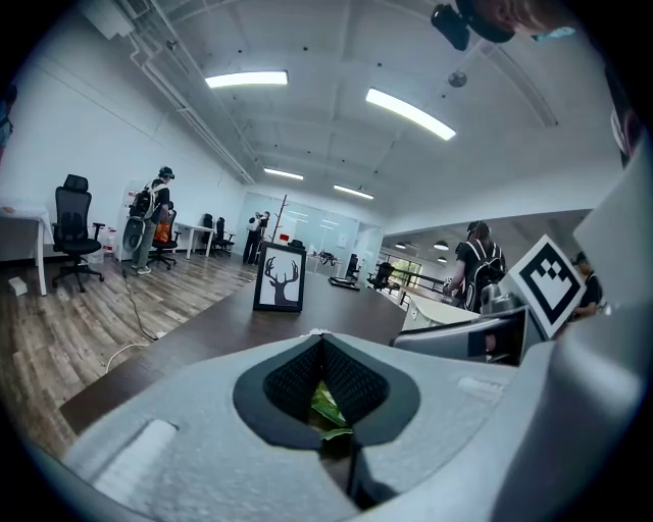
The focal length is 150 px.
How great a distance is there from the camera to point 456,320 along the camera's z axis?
15.16 inches

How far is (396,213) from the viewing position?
478.1cm

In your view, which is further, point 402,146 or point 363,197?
point 363,197

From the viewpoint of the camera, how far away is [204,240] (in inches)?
147.09

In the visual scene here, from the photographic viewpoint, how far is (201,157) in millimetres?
2763

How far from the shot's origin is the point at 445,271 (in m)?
4.364

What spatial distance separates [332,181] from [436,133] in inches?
156.91

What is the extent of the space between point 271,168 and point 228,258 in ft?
9.726

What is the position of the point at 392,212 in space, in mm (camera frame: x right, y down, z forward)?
(2438, -1624, 5019)

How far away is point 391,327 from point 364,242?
486.6 centimetres

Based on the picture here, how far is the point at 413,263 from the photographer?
482.1cm

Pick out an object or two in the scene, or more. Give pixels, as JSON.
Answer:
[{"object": "green leaf", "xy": [325, 406]}]

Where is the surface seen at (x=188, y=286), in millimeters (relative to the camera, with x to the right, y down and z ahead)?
(-1959, 413, 1820)

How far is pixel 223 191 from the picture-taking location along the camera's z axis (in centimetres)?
406.4

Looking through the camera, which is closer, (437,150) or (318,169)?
(437,150)

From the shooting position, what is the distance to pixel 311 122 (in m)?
2.872

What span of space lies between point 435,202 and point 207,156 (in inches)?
226.52

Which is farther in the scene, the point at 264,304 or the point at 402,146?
the point at 402,146
